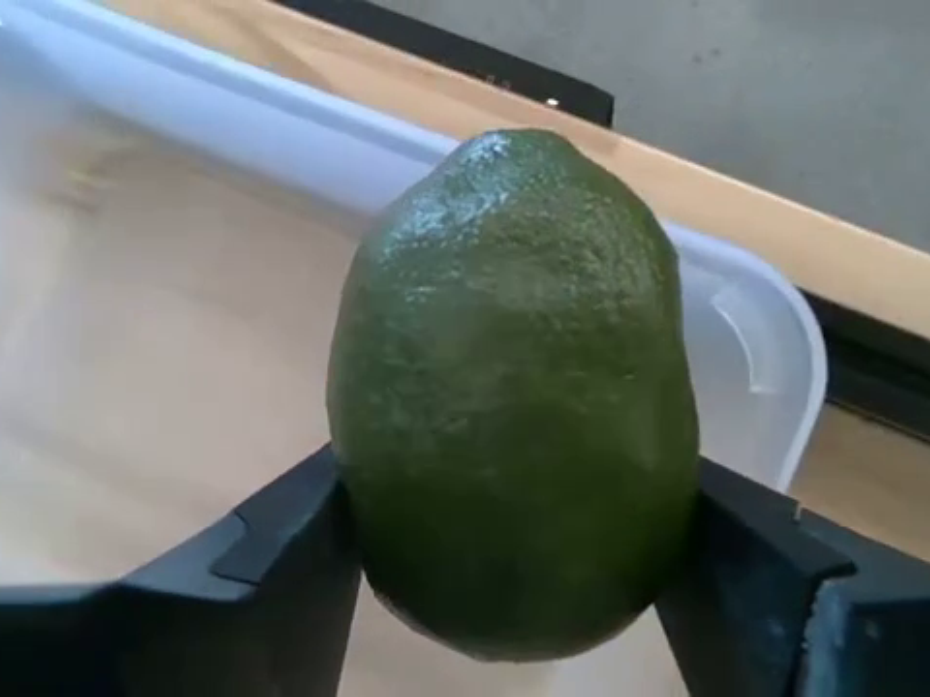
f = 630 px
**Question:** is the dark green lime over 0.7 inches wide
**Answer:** yep

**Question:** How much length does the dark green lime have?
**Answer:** 2.7 inches

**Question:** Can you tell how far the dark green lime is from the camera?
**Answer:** 2.9 inches

